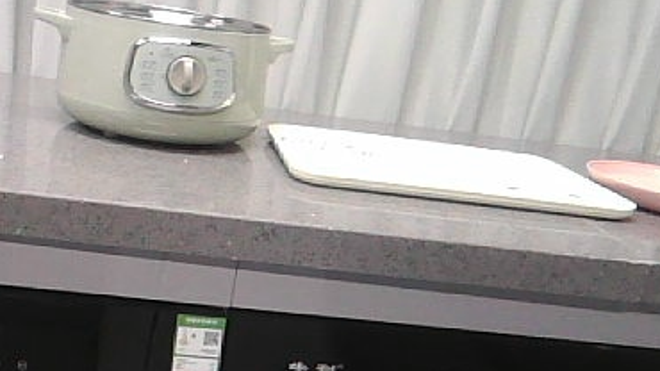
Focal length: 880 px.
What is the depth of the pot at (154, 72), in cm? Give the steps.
Actual size ~ 23.1 cm
Endpoints: (59, 61), (264, 86)
Apparent size = sqrt((264 - 59)**2 + (86 - 61)**2) = 207 px
Depth = focal length * actual size / apparent size = 880 * 23.1 / 207 = 98.2 cm
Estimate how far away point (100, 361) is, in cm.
80.8
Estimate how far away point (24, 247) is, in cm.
76.0
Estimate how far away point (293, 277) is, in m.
0.79
